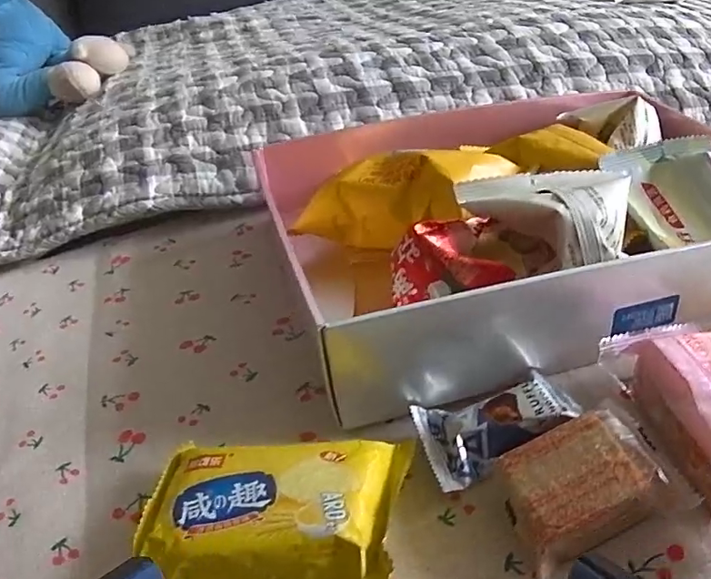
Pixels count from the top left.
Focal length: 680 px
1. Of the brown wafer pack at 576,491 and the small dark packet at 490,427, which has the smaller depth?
brown wafer pack
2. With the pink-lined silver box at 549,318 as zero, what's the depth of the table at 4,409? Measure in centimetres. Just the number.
4.7
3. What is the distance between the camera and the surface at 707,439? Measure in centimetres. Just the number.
17.8
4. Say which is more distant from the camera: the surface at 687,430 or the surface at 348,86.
surface at 348,86
